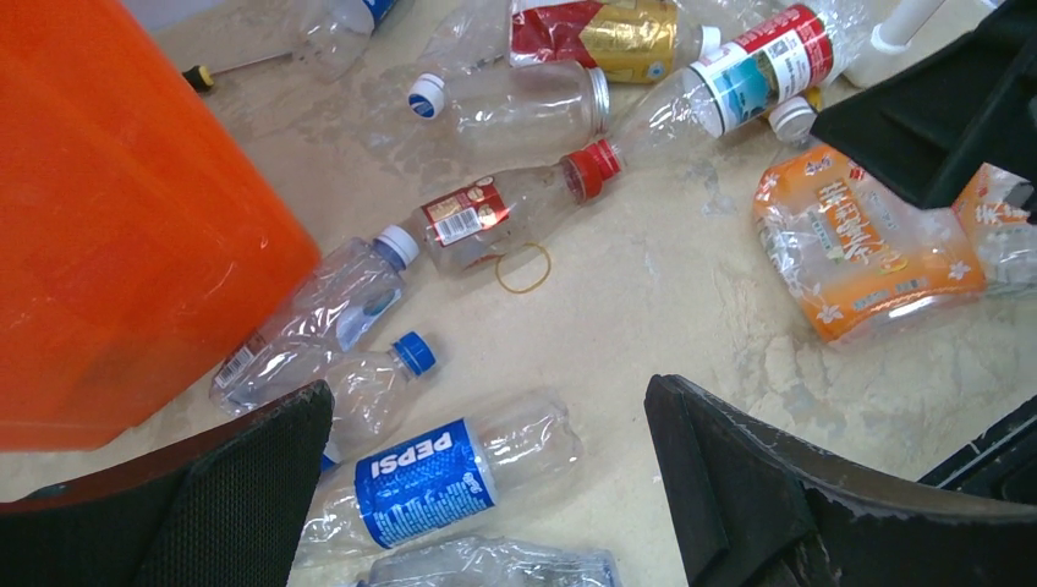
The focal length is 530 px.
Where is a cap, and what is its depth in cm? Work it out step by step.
Pixel: (412, 349)
Opposite edges: (403, 336), (428, 370)
Size in pixels = sqrt((428 - 403)^2 + (370 - 336)^2) = 42 px
Real size: about 3.0 cm
Distance from the camera = focal length * real size / size in pixels = 530 * 3.0 / 42 = 37.9 cm
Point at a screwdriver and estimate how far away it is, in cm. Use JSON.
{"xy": [207, 78], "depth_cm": 49.3}
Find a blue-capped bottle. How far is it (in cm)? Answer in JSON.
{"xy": [333, 25], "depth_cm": 48.8}
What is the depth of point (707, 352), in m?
0.404
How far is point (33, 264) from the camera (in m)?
0.243
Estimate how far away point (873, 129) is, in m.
0.234
